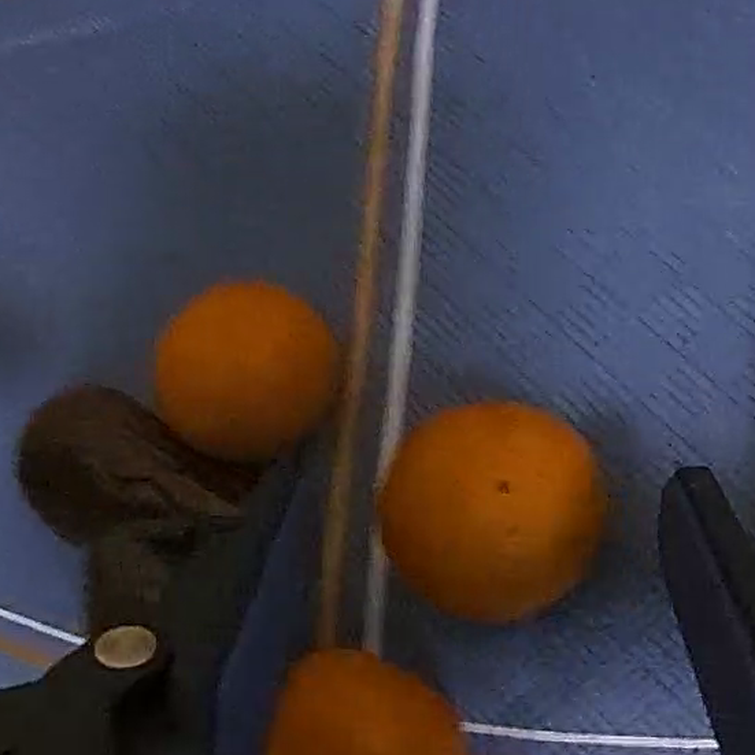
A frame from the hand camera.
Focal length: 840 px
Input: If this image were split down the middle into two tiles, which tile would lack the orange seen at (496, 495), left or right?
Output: left
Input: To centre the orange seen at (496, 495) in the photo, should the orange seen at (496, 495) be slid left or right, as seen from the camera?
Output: left
